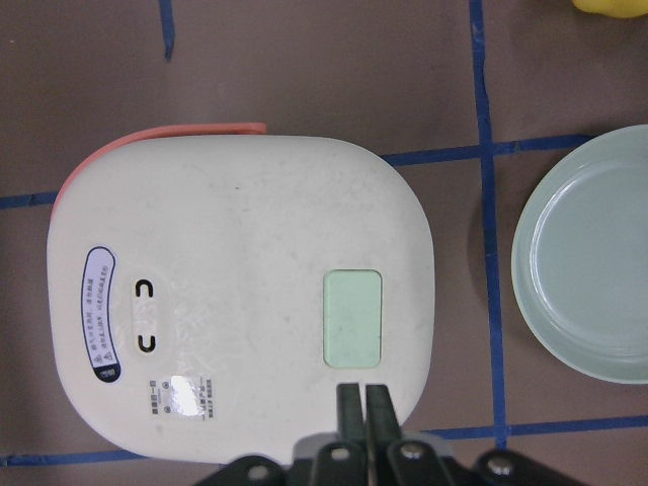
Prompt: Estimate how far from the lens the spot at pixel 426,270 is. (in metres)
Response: Approx. 0.215 metres

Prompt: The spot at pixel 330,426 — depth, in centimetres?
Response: Approx. 21.7 centimetres

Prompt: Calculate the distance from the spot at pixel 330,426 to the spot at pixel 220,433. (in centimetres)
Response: Approx. 5.2 centimetres

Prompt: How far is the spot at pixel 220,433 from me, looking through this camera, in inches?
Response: Approx. 8.6 inches

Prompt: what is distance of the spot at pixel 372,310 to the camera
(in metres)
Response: Approx. 0.208 metres

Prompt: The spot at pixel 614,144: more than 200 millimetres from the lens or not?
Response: Yep

